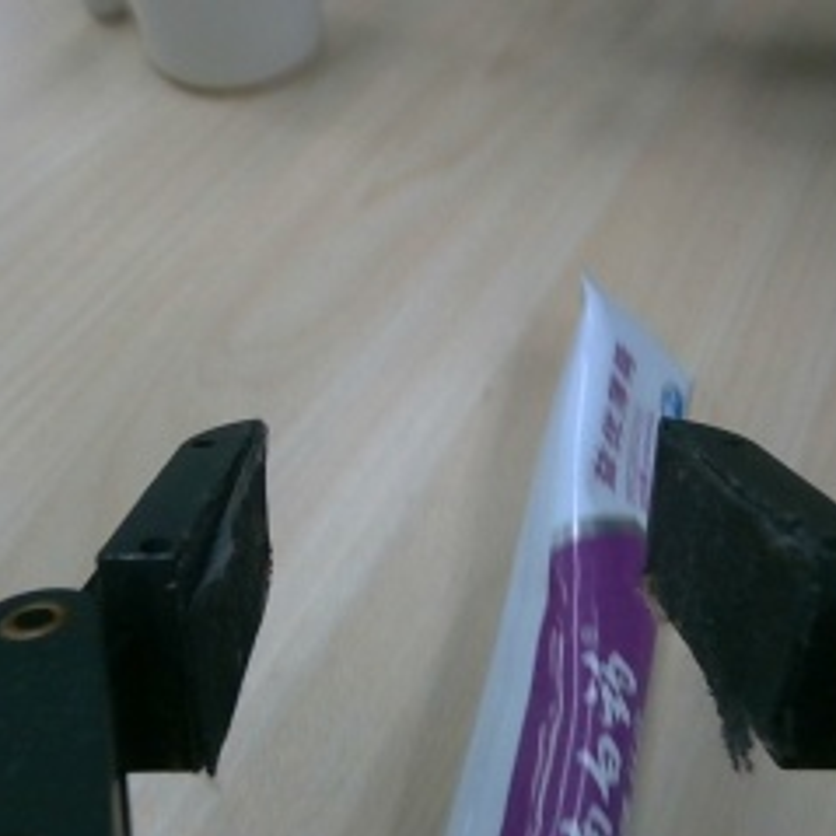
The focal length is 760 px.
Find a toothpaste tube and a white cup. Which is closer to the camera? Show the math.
Toothpaste tube: pixel (550, 757), depth ≈ 12.8 cm
White cup: pixel (225, 43), depth ≈ 26.8 cm
Compare the depths: 12.8 < 26.8
Answer: toothpaste tube
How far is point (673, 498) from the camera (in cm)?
9.5
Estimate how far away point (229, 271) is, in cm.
23.6
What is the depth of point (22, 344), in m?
0.221
